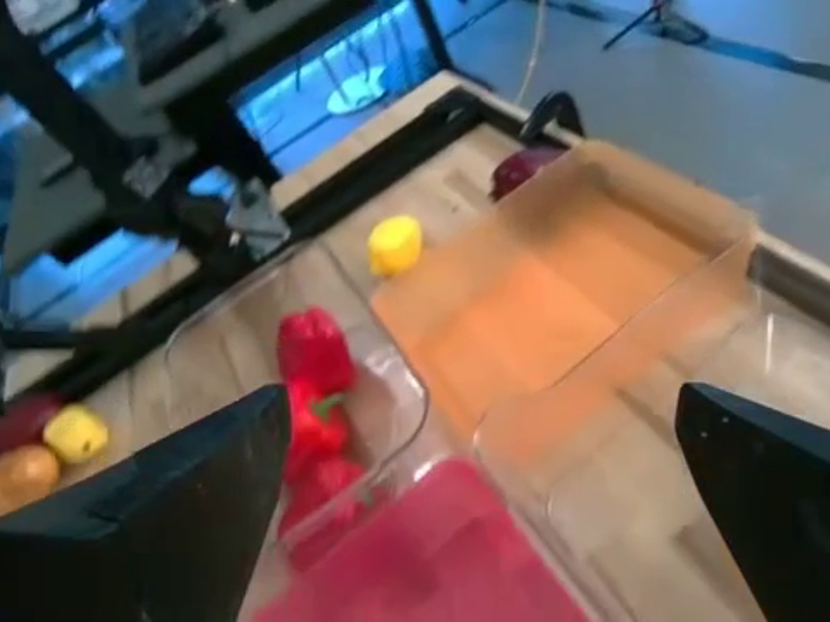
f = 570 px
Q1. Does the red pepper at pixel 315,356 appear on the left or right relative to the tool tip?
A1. left

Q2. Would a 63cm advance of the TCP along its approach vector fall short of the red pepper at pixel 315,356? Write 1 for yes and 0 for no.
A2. 0

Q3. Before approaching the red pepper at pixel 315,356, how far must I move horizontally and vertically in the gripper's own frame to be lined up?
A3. 11.8cm left; 14.4cm down

